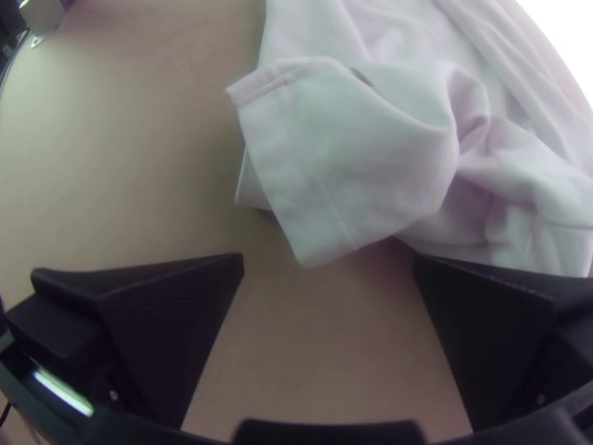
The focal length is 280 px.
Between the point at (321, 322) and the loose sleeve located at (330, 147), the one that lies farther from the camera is the point at (321, 322).
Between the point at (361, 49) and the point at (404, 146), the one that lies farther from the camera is the point at (361, 49).
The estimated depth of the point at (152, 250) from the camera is 150 mm.
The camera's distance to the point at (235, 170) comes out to 161 mm.
